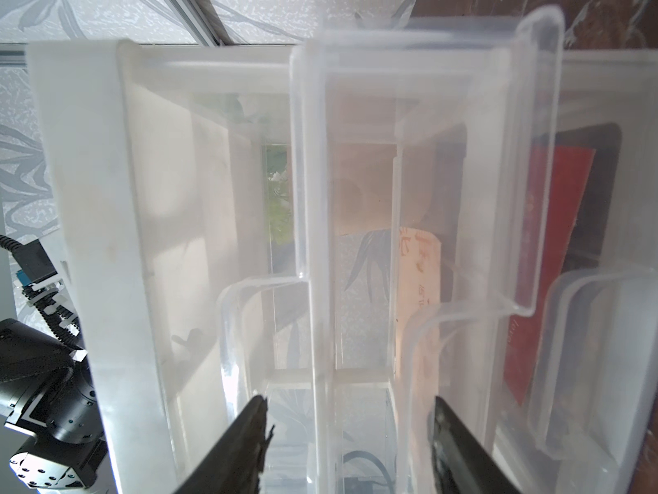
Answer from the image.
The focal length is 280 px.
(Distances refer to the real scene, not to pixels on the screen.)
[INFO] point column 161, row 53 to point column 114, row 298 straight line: 8 cm.
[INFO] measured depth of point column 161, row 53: 10 cm.
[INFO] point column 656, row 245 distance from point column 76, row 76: 22 cm.
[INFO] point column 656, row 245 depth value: 11 cm.
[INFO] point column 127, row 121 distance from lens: 10 cm.
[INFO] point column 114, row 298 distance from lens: 11 cm.
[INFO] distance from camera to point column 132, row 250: 10 cm.
